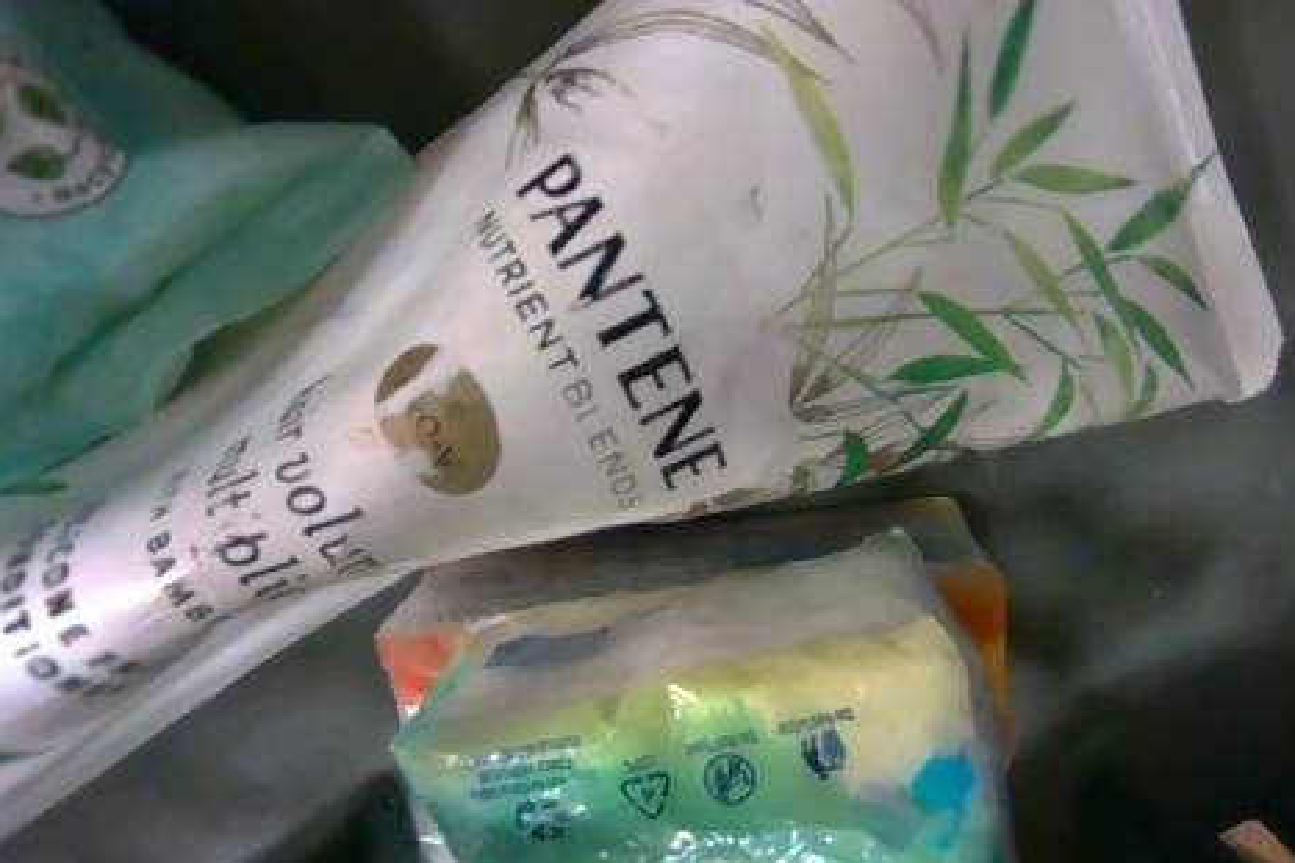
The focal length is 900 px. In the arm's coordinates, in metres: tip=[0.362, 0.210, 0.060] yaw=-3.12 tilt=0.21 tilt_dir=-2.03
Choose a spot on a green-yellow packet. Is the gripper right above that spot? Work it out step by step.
Green-yellow packet: at (725, 778)
Going straight down, the gripper lands at: (742, 820)
Gap right in the image: about -0.003 m
Gap up in the image: about 0.016 m
Image right, in the arm's axes = (cos(yaw), sin(yaw)) = (cos(-3.12), sin(-3.12)) = (-1.000, -0.022)
Image up, in the arm's axes = (-sin(yaw), cos(yaw)) = (0.022, -1.000)
Move = gap right * image right + gap up * image up = -0.003 * (-1.000, -0.022) + 0.016 * (0.022, -1.000) = (0.003, -0.016) m
Target = tip + move = (0.362, 0.210) + (0.003, -0.016) = (0.365, 0.194) m
Length of the move = sqrt(0.003^2 + (-0.016)^2) = 0.016 m
Lined up (within 0.02 m)? 0.016 < 0.02, so yes
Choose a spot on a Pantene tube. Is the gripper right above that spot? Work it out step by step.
Pantene tube: at (697, 309)
Going straight down, the gripper lands at: (742, 820)
Gap right in the image: about -0.005 m
Gap up in the image: about 0.053 m
Image right, in the arm's axes = (cos(yaw), sin(yaw)) = (cos(-3.12), sin(-3.12)) = (-1.000, -0.022)
Image up, in the arm's axes = (-sin(yaw), cos(yaw)) = (0.022, -1.000)
Move = gap right * image right + gap up * image up = -0.005 * (-1.000, -0.022) + 0.053 * (0.022, -1.000) = (0.006, -0.053) m
Target = tip + move = (0.362, 0.210) + (0.006, -0.053) = (0.368, 0.157) m
Length of the move = sqrt(0.006^2 + (-0.053)^2) = 0.053 m
Lined up (within 0.02 m)? 0.053 >= 0.02, so no
